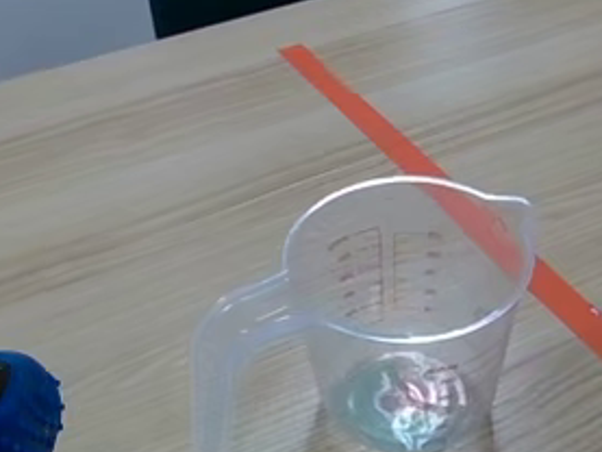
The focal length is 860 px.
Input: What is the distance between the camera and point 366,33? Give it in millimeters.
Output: 658 millimeters from the camera.
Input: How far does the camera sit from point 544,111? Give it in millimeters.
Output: The depth is 561 millimeters.
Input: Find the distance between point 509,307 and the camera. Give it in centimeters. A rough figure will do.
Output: It's 31 centimeters away.
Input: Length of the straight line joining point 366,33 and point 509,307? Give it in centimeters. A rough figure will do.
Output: ~39 centimeters
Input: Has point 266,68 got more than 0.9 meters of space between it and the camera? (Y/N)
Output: N
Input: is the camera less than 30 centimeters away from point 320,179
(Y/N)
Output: N
